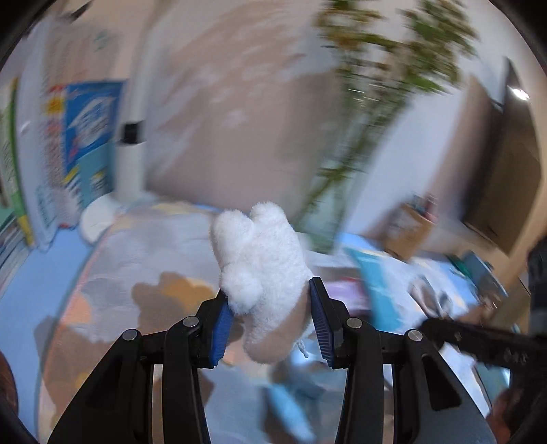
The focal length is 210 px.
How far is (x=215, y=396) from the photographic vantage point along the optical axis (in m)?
0.118

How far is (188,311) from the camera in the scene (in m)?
0.174

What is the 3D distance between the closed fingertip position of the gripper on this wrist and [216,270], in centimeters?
11.5

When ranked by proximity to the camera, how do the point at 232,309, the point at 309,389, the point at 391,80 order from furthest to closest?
the point at 391,80 > the point at 309,389 > the point at 232,309

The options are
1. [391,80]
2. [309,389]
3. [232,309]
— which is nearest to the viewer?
[232,309]

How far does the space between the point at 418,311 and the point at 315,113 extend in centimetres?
36.0

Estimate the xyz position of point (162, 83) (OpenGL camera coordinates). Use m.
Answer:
(-0.164, 0.221, -0.231)

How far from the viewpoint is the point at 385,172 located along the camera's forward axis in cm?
35.7

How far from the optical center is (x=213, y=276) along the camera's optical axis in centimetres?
22.0

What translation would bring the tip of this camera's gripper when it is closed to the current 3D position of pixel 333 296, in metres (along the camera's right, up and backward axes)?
(0.071, -0.041, -0.093)

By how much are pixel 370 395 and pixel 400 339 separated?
3.6 centimetres

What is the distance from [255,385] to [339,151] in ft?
0.970

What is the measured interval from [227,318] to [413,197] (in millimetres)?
472

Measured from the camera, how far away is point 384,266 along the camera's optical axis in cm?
34.5

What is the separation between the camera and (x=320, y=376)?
0.154m

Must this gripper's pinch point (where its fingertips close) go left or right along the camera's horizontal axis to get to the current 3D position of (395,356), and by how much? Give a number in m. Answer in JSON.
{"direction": "right", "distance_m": 0.048}

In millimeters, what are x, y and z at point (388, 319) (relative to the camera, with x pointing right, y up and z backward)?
(135, -102, -198)

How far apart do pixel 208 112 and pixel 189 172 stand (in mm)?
102

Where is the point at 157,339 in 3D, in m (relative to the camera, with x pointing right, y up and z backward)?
(-0.047, -0.045, -0.069)

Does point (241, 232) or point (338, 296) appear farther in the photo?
point (338, 296)

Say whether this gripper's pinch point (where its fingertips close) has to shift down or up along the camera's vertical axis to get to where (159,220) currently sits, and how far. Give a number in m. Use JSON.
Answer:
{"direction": "up", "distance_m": 0.046}

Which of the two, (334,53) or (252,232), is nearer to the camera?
(252,232)

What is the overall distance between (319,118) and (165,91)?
0.799 feet

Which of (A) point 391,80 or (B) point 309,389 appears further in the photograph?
(A) point 391,80

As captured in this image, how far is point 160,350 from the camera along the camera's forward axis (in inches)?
2.52

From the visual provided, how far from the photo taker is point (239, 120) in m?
0.285

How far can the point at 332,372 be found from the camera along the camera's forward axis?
0.159 meters
